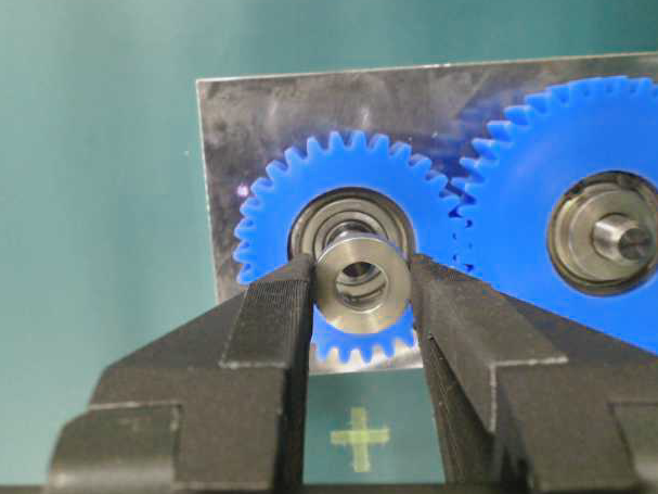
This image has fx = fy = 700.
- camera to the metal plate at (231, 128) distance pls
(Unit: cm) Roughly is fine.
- 22 centimetres
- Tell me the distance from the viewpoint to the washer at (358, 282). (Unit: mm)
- 169 millimetres
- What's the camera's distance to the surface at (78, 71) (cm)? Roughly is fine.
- 24 centimetres
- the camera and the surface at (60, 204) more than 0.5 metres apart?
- No
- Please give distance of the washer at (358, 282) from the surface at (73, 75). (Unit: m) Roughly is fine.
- 0.14 metres
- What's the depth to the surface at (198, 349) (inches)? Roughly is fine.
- 4 inches
